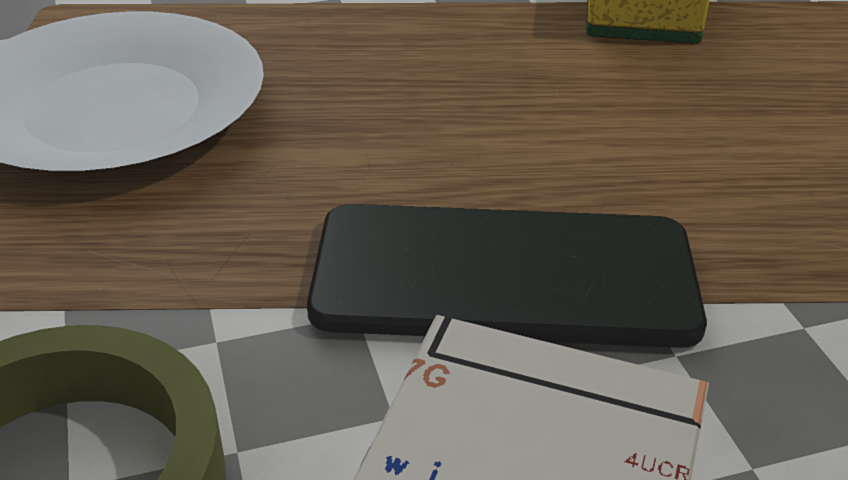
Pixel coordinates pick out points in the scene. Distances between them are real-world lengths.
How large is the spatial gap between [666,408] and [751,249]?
0.205 m

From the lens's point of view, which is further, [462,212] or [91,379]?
[462,212]

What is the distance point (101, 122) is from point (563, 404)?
31.8 cm

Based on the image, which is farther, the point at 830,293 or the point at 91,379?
the point at 830,293

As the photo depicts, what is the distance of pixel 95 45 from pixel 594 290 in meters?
0.291

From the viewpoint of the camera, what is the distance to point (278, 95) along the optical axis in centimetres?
49.5

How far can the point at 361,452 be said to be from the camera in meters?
0.325

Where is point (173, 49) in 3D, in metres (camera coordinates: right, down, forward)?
(-0.126, -0.096, 0.511)

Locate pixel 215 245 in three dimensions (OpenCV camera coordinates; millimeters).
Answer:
(-83, 2, 405)

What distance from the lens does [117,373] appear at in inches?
12.99

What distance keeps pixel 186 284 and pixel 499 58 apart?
21.9 cm

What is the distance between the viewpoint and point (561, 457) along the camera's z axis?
0.683ft

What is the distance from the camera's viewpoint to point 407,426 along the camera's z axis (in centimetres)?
21.4

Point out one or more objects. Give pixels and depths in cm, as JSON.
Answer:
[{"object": "plate", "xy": [120, 89], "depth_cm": 49.0}]

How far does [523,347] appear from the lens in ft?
0.764

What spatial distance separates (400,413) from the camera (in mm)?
217

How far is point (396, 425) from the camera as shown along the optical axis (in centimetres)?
21.5

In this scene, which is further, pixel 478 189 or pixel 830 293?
pixel 478 189
